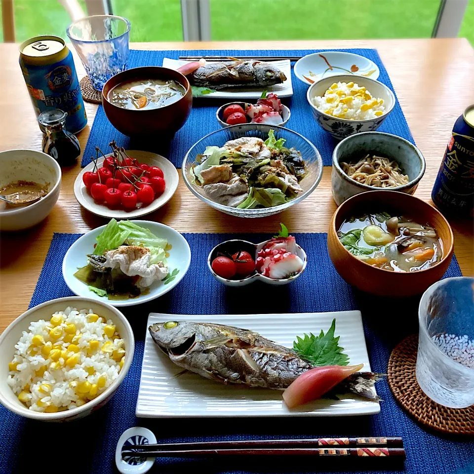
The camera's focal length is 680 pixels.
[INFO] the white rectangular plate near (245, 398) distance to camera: 62cm
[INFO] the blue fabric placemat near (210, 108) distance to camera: 97cm
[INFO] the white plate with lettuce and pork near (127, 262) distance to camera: 70cm
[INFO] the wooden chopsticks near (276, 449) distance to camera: 59cm
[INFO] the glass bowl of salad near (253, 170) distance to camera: 79cm
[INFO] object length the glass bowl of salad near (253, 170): 16cm
